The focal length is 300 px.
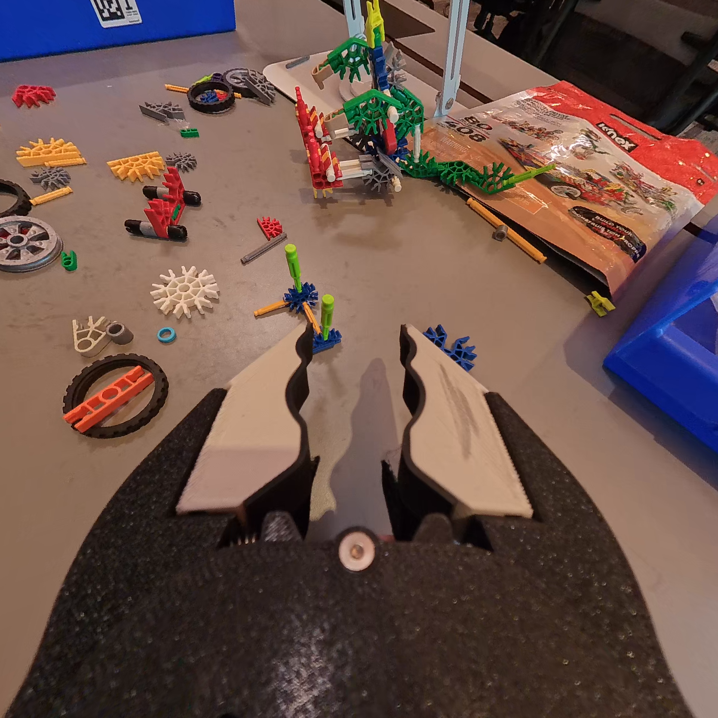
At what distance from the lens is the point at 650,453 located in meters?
0.183

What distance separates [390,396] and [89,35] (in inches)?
18.57

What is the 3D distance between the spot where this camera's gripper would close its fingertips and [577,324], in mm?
178

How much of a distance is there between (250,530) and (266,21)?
60.5 cm

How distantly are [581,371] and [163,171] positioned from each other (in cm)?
35.1

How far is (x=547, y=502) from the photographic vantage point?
2.50 inches

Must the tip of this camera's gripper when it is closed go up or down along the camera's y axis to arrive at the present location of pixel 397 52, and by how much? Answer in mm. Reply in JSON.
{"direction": "up", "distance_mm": 186}

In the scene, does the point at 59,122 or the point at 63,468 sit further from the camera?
the point at 59,122

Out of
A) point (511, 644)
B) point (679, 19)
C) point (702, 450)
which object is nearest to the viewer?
point (511, 644)

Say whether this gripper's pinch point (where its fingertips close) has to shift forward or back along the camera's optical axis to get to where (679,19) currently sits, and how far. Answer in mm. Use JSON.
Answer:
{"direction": "forward", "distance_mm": 651}

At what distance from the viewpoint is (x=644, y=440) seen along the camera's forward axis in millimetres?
187

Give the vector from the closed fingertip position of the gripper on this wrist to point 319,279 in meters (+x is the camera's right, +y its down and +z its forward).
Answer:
(-0.029, -0.041, 0.061)

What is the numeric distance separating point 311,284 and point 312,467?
0.370 feet

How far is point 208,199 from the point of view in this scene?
23.6cm

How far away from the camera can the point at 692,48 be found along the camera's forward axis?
0.807 metres

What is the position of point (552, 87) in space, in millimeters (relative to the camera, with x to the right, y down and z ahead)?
(270, -380, 421)

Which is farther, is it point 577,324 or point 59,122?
point 59,122

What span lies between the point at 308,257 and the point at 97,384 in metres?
0.149

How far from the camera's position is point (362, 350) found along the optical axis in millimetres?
192

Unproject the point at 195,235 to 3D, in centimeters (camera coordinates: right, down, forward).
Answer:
(-11.8, -8.9, 21.8)

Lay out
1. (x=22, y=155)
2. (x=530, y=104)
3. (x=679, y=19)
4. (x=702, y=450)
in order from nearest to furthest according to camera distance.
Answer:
(x=702, y=450)
(x=22, y=155)
(x=530, y=104)
(x=679, y=19)

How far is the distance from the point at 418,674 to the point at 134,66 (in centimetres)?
49.9

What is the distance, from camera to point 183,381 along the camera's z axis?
16.8cm

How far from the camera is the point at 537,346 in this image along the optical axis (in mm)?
211

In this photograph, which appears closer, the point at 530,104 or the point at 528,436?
the point at 528,436

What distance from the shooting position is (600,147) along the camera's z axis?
0.338 metres

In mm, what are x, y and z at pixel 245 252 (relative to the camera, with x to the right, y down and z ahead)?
(-81, -76, 216)
